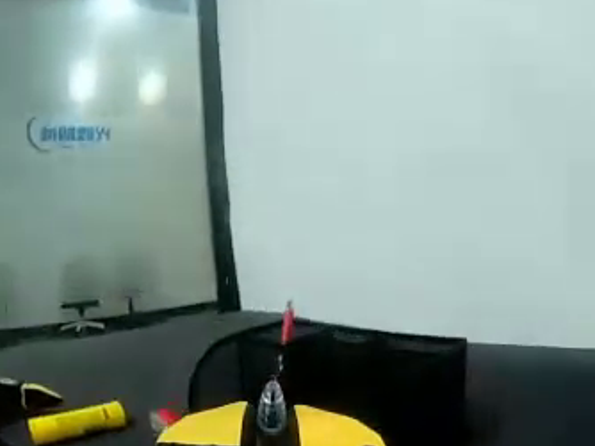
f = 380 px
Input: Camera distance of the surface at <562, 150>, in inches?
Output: Approximately 16 in
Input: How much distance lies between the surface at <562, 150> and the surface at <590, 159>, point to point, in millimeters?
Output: Approximately 45 mm
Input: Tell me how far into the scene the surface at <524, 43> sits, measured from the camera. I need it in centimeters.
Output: Approximately 43 cm
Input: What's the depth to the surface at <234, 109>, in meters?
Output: Approximately 1.06 m
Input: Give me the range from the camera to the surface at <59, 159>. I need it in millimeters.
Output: Approximately 848 mm
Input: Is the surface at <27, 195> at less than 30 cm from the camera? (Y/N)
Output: N
